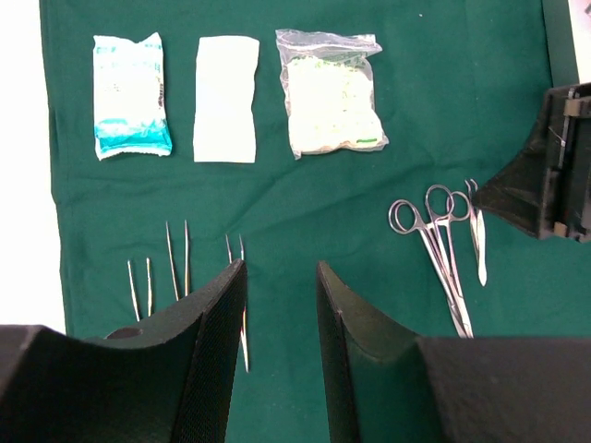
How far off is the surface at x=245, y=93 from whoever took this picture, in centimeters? 32.3cm
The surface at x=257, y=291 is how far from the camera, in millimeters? 318mm
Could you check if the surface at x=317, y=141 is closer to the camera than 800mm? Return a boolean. true
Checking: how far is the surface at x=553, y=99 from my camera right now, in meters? 0.221m
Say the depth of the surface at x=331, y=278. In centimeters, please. 12.0cm
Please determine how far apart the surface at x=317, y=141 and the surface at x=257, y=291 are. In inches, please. 5.5in
